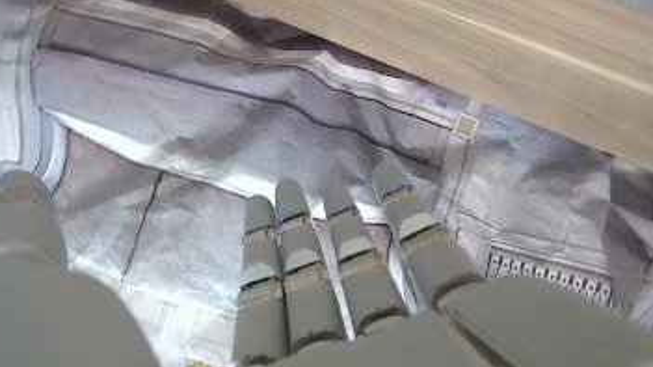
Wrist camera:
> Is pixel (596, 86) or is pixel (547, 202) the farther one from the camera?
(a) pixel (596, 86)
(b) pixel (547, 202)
(b) pixel (547, 202)
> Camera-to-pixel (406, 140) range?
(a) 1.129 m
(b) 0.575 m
(b) 0.575 m
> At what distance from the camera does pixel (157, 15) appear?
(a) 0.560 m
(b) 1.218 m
(a) 0.560 m
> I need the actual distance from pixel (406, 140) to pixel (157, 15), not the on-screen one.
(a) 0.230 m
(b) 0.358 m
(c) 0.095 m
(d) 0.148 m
(b) 0.358 m
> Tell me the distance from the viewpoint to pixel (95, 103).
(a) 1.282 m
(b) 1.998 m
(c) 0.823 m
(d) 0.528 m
(d) 0.528 m
